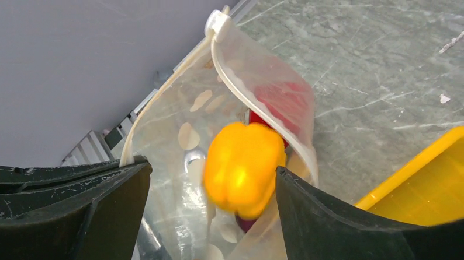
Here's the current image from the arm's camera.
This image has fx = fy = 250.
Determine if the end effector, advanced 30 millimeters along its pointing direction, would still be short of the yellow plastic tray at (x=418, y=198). yes
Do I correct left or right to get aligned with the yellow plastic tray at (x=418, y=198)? right
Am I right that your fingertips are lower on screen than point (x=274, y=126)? yes
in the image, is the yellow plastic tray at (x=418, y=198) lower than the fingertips yes
